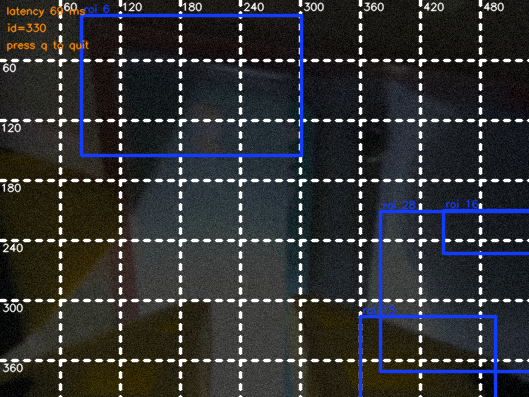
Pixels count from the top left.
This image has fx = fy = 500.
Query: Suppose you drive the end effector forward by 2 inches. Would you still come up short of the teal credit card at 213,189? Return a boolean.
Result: False
